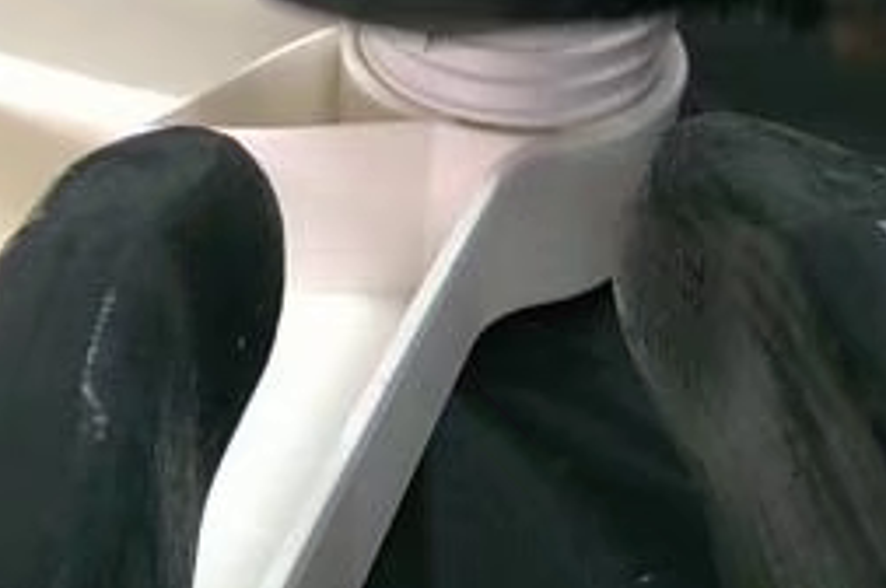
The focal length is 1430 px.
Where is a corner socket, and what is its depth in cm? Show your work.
Pixel: (520, 68)
Opposite edges: (356, 83), (685, 73)
Apparent span = √((685 - 356)² + (83 - 73)²) = 329 px
Real span ≈ 4.8 cm
Depth = focal length × real span / apparent span = 1430 × 4.8 / 329 = 20.9 cm
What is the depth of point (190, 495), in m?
0.07
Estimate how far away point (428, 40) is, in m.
0.19
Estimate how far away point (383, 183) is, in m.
0.20
